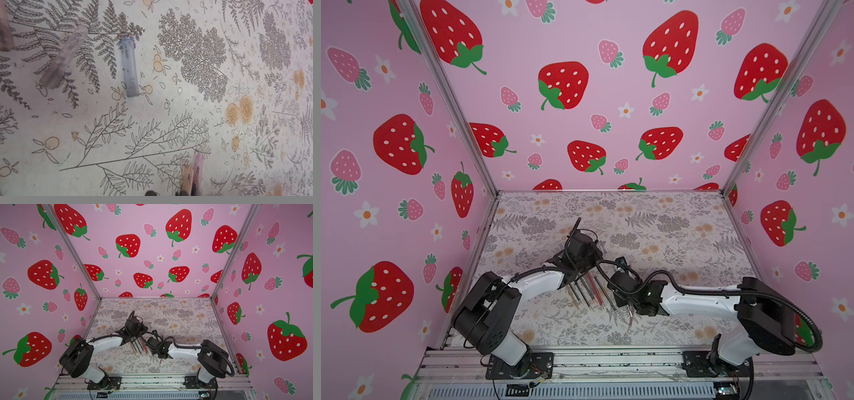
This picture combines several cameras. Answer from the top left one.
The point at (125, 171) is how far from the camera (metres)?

0.175 m

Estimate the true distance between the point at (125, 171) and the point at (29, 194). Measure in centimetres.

6.5 cm

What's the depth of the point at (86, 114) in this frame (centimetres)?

15.6 cm

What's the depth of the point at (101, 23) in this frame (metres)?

0.161 m

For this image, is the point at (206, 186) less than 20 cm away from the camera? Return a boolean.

False

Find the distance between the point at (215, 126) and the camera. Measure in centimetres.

25.4 cm

